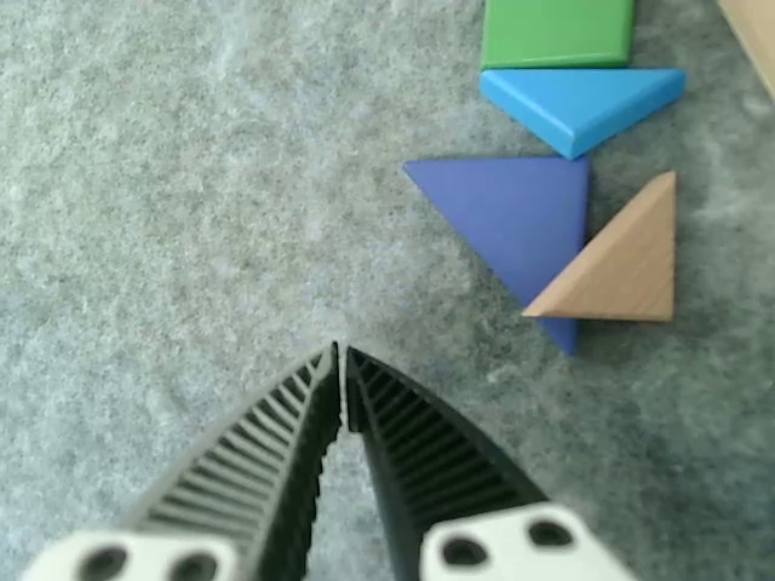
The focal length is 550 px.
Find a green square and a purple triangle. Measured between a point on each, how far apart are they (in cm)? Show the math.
Green square: pixel (557, 33), depth ≈ 12.4 cm
Purple triangle: pixel (515, 224), depth ≈ 12.6 cm
Difference in the image plane ≈ 4.3 cm
Depth difference = 12.6 − 12.4 = 0.2 cm
Straight-line distance = √(difference in the image plane² + depth difference²) = √(4.3² + 0.2²) = 4.3 cm
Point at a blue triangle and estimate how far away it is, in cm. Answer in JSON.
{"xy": [581, 103], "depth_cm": 12.0}
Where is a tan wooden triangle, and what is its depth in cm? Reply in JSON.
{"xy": [618, 266], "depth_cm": 11.4}
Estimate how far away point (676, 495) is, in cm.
12.0
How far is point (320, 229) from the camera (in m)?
0.14
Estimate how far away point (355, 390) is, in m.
0.12
